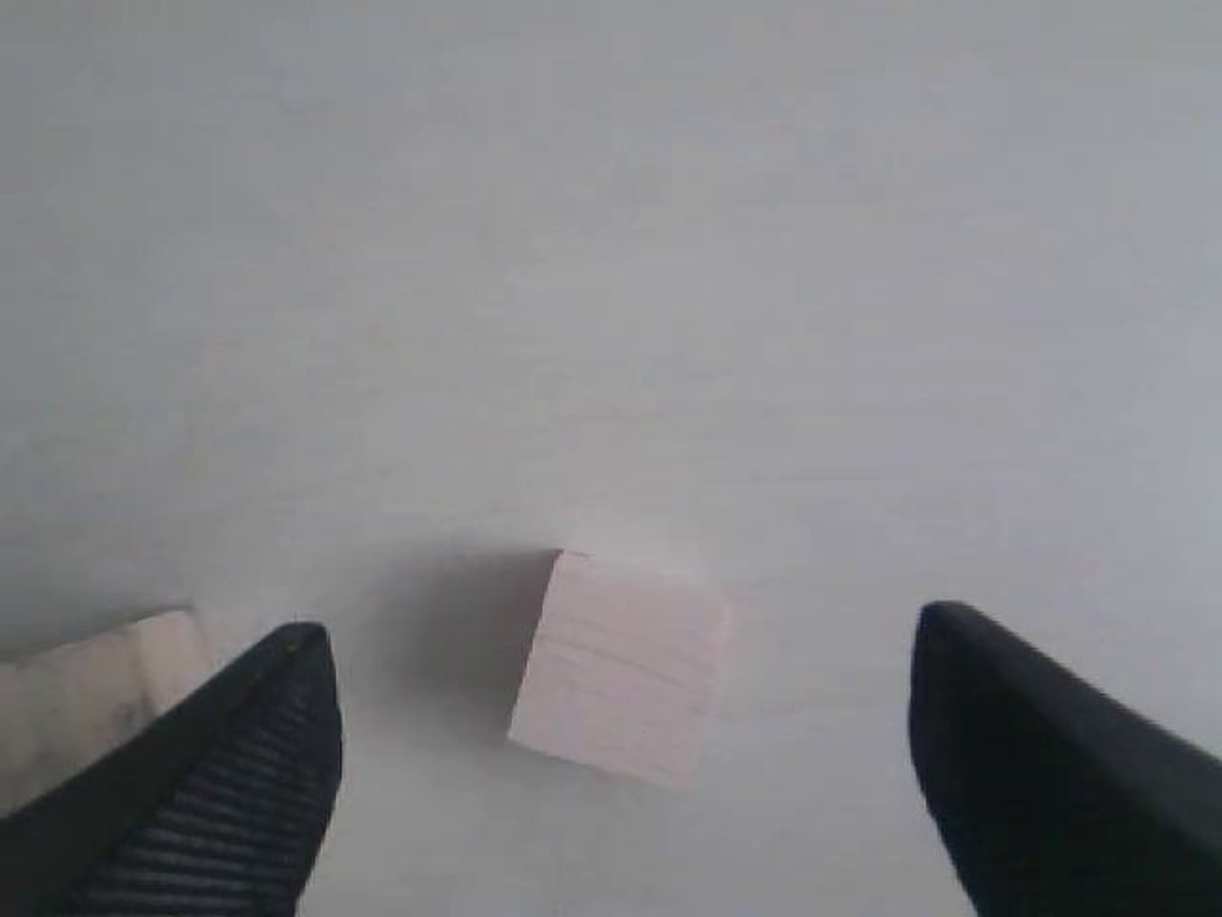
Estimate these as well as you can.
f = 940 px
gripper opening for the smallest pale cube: 0.039 metres.
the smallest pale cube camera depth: 0.202 metres.
